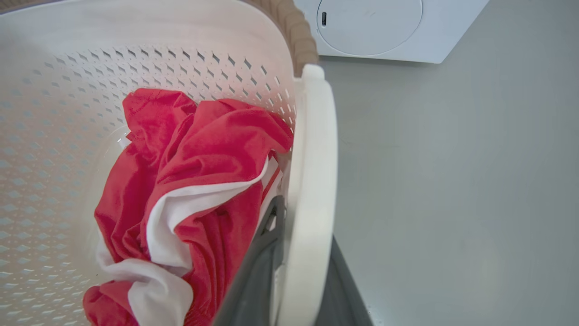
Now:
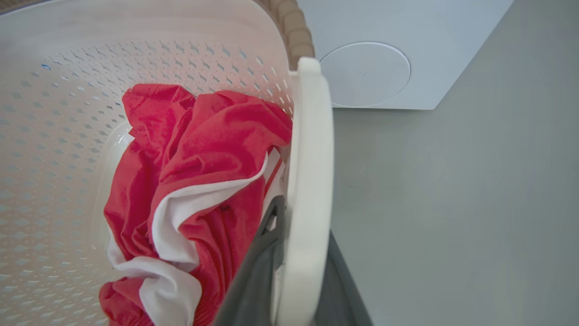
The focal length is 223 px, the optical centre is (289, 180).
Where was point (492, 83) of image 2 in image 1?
[488, 47]
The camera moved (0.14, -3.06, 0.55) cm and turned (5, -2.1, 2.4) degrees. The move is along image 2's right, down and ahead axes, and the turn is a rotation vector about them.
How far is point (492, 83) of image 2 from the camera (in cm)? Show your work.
Match in image 1: (488, 47)
Lens distortion: too large to triangulate
Estimated depth ≈ 25.1 cm
